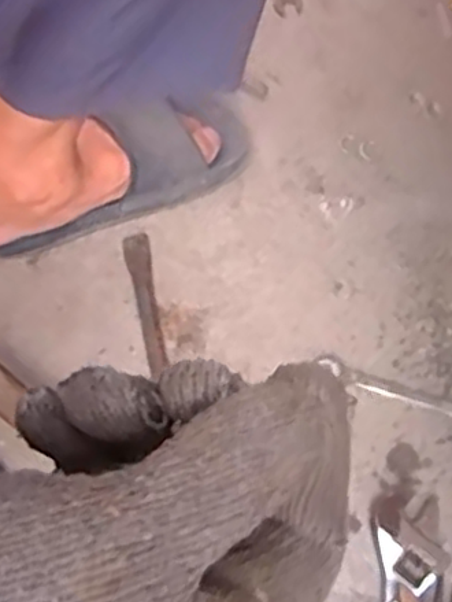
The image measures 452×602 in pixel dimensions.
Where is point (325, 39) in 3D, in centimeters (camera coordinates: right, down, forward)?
(10.3, -27.1, 84.4)

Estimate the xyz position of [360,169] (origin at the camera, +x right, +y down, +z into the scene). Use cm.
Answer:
(13.2, -12.8, 79.4)

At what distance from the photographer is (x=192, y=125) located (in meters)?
0.768

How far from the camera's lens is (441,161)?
789mm

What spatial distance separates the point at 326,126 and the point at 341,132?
0.052ft

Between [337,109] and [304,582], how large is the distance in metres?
0.671

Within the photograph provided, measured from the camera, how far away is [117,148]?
0.727 meters

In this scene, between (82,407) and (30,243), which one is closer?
(82,407)

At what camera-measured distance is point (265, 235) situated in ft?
2.481

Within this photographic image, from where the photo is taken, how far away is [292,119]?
31.91 inches

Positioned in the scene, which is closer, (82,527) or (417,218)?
(82,527)

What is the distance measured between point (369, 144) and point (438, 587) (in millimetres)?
414

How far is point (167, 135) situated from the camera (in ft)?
2.475

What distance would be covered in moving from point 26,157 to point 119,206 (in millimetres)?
125

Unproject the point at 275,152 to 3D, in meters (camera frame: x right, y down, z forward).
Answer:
(0.049, -0.144, 0.794)

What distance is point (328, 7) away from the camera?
0.858 meters

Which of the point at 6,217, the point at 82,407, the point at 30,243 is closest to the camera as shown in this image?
the point at 82,407

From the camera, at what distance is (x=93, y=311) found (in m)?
0.741

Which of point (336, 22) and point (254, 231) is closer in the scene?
point (254, 231)

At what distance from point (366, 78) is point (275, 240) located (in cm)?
20.8

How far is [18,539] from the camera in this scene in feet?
0.526

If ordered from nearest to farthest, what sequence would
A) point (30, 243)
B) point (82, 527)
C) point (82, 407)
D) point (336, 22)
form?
point (82, 527), point (82, 407), point (30, 243), point (336, 22)

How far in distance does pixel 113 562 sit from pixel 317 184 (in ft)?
2.140
